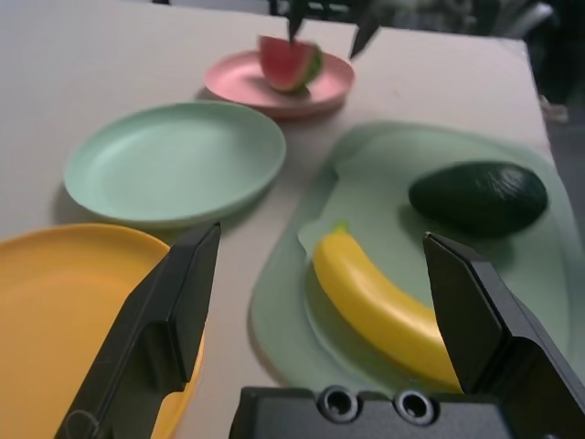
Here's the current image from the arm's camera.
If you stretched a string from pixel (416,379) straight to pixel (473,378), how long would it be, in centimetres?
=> 12
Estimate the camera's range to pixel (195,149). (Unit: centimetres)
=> 36
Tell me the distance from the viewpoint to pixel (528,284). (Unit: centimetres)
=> 24
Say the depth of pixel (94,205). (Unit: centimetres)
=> 29
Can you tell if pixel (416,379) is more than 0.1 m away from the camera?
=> Yes.
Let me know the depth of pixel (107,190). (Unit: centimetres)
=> 31
